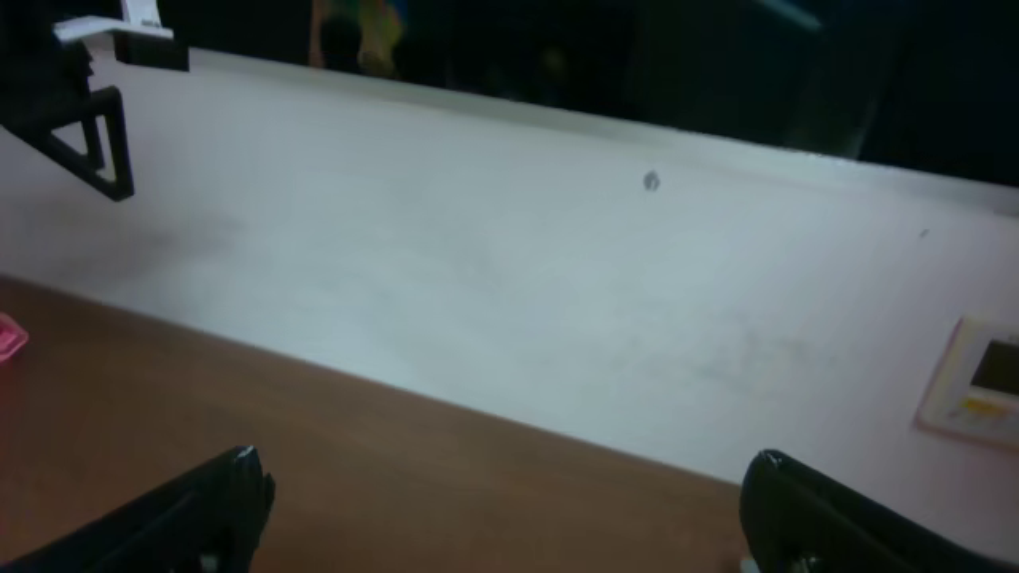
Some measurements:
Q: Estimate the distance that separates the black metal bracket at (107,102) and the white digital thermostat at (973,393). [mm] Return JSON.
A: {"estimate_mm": 827}
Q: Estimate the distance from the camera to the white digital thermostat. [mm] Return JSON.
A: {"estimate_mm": 547}
